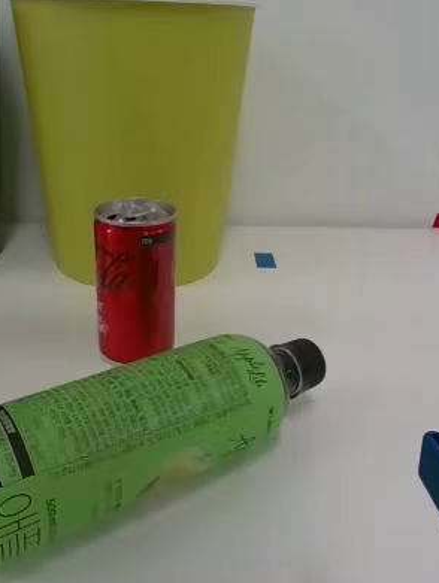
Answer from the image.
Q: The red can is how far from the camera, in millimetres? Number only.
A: 364
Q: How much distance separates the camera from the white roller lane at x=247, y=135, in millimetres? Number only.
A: Can't see any white roller lane
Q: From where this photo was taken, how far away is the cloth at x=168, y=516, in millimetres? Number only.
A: Not visible
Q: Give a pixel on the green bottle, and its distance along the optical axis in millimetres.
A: x=133, y=442, 254 mm
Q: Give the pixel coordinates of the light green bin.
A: x=133, y=128
